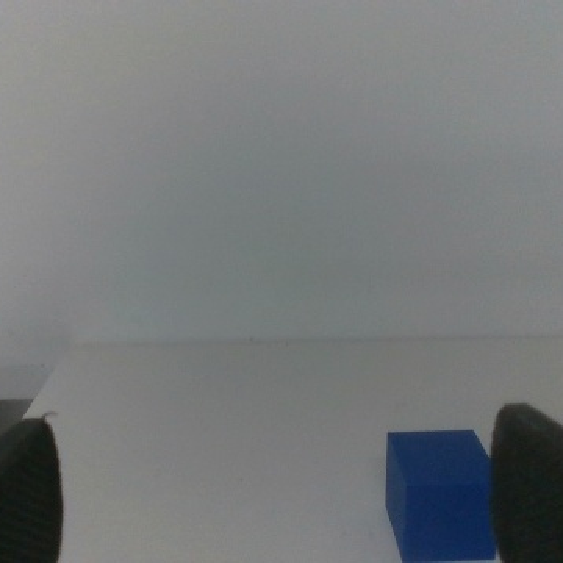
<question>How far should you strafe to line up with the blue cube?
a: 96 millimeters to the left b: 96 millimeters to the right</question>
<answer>b</answer>
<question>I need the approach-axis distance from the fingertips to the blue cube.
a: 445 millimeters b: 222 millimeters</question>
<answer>b</answer>
